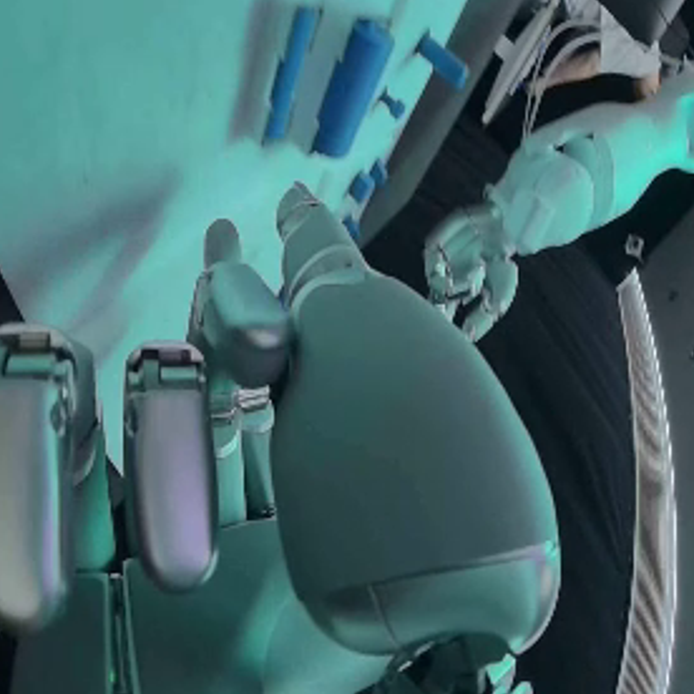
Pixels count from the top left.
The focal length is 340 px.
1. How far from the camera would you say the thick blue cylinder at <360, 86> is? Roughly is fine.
14 cm
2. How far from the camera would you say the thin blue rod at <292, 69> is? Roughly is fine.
12 cm
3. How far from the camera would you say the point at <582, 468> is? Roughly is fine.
126 cm
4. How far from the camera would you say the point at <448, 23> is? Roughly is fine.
26 cm
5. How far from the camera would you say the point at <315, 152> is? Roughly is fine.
17 cm
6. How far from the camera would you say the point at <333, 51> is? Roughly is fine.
13 cm
